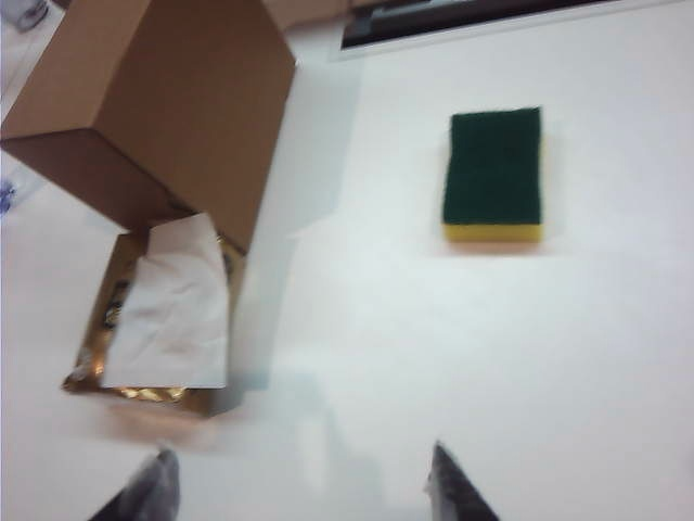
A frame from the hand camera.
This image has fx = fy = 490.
Would the gripper still be short of the sponge after advancing 660 millimeters in the direction it points?
Answer:
No
Tell me the sideways distance I'd have to cover to line up with the sponge.
Answer:
Right by 107 millimeters
